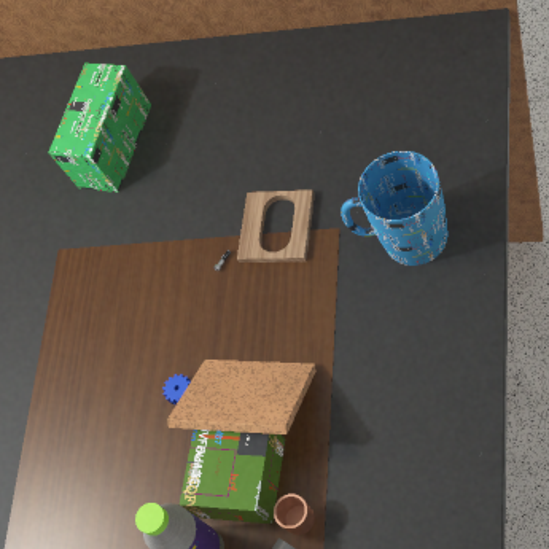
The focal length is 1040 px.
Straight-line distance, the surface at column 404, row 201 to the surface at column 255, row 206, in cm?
20
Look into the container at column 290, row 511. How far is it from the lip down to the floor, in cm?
4
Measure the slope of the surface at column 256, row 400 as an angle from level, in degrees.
35
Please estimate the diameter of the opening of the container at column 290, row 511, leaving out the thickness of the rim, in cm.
3
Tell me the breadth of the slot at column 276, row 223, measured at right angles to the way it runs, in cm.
4
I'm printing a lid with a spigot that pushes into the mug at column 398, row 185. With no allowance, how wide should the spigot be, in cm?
9
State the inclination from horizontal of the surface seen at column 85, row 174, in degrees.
90
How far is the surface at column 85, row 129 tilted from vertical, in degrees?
90
